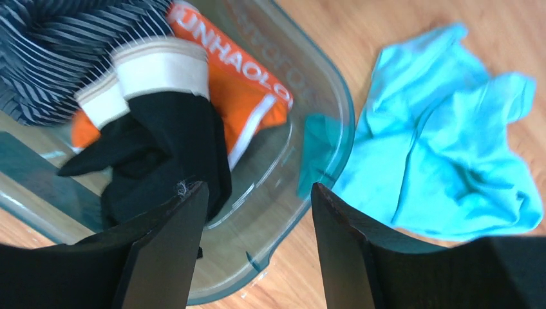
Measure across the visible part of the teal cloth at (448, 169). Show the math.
True size ~ 23.0 cm
Endpoints: (425, 236), (485, 66)
Size in pixels = sqrt((485 - 425)**2 + (236 - 66)**2) = 180 px
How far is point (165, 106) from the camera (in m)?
0.184
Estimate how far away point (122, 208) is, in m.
0.205
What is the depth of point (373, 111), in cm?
30.6
